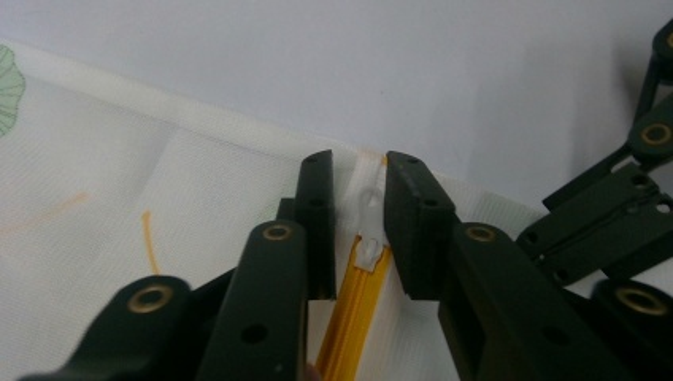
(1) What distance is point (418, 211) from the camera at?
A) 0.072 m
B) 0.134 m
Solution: A)
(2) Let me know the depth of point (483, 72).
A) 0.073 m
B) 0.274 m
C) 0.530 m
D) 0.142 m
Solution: D)
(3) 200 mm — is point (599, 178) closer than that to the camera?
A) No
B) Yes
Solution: B)
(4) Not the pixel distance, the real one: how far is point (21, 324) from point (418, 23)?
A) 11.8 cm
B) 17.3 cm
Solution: B)
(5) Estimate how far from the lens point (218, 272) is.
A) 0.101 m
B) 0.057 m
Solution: A)
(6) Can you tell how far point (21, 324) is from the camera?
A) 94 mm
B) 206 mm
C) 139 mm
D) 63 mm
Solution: A)
